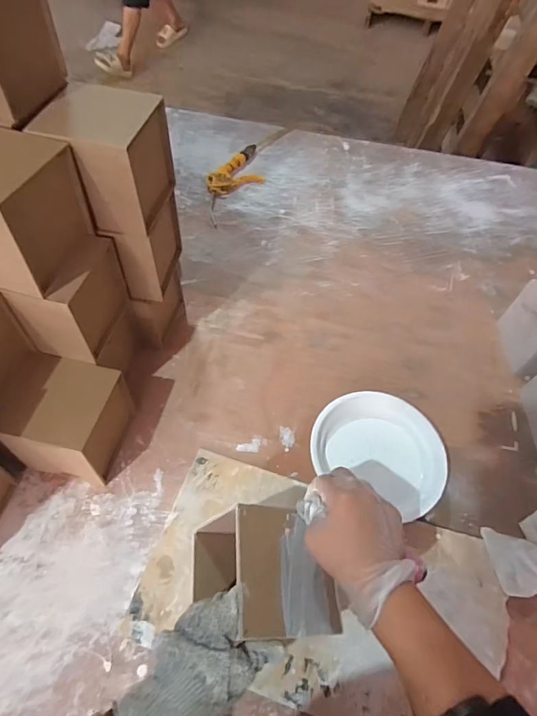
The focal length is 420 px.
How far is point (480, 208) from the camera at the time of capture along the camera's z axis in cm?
94.1

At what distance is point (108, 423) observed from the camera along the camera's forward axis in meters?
0.52

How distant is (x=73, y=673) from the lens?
43.6 centimetres

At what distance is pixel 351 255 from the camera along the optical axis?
2.730 ft

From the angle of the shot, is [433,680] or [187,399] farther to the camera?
[187,399]

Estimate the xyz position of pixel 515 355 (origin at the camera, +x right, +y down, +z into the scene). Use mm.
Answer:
(410, -4, 698)

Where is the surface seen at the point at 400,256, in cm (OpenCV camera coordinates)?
(26.6, -20.4, 85.0)

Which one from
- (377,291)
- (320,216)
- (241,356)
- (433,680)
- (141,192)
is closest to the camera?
(433,680)

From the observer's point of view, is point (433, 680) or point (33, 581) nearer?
point (433, 680)

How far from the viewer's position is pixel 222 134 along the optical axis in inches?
39.91

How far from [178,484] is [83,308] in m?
0.26

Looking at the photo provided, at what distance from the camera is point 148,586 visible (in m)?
0.48

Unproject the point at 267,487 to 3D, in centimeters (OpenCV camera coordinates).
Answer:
(-0.1, 17.2, 55.5)

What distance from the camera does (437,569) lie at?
50.9cm

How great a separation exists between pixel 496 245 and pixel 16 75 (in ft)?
2.80

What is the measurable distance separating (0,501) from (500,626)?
1.998ft

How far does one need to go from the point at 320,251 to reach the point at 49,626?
0.71 meters

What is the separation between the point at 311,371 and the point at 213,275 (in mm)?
272

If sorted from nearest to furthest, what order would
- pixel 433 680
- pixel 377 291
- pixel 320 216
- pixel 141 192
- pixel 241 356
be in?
pixel 433 680 → pixel 141 192 → pixel 241 356 → pixel 377 291 → pixel 320 216

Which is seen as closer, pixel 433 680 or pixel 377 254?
pixel 433 680

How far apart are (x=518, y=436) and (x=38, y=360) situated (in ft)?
2.23

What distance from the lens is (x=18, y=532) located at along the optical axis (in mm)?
510

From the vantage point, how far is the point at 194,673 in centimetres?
31.3
